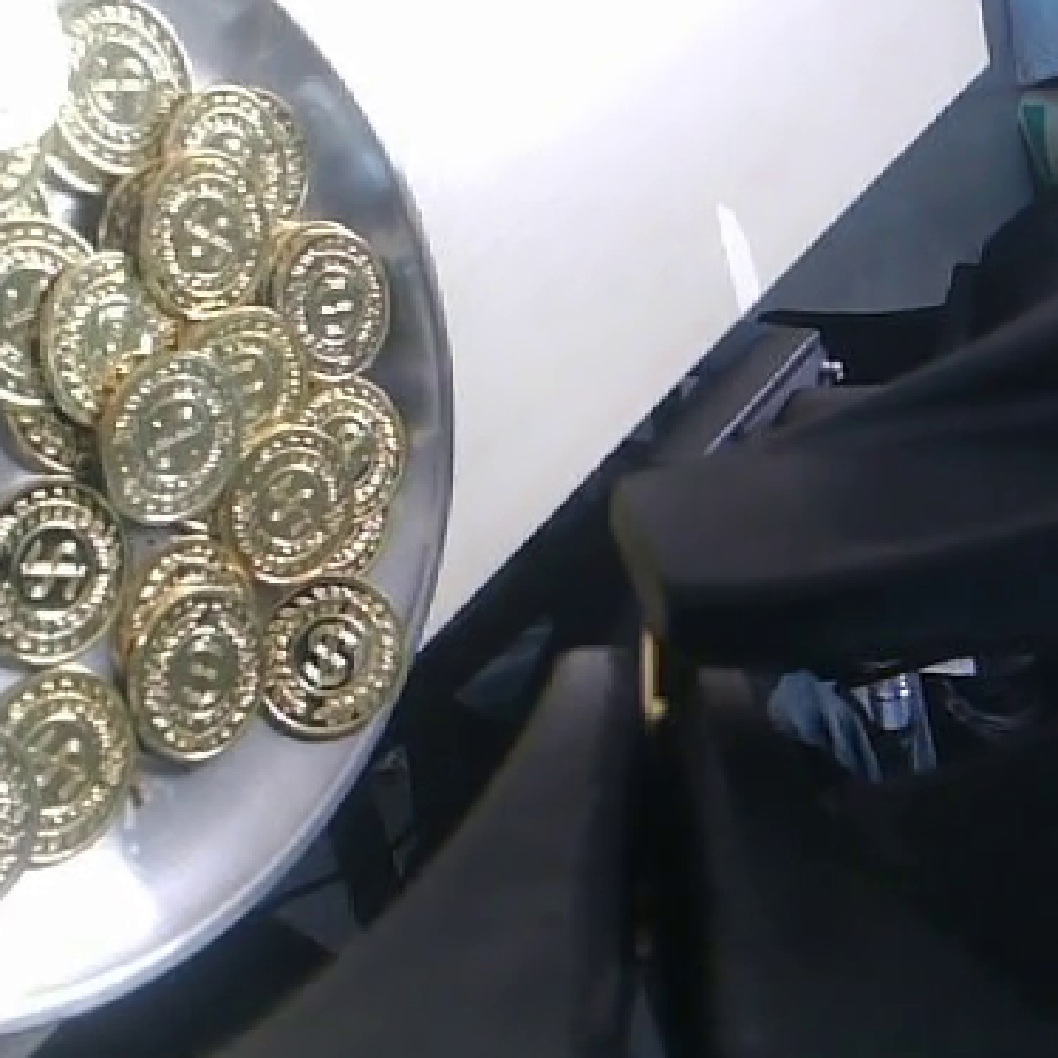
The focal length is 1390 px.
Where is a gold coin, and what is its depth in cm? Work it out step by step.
Position in the image: (329, 637)
Endpoints: (333, 581), (333, 736)
Size in pixels = 736 - 581 = 155 px
True size ≈ 3.4 cm
Distance = focal length × true size / size in pixels = 1390 × 3.4 / 155 = 30.5 cm
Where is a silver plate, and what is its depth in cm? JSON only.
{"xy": [91, 923], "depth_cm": 25.2}
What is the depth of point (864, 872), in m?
0.082
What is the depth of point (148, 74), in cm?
27.6
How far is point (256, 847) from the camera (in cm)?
28.4
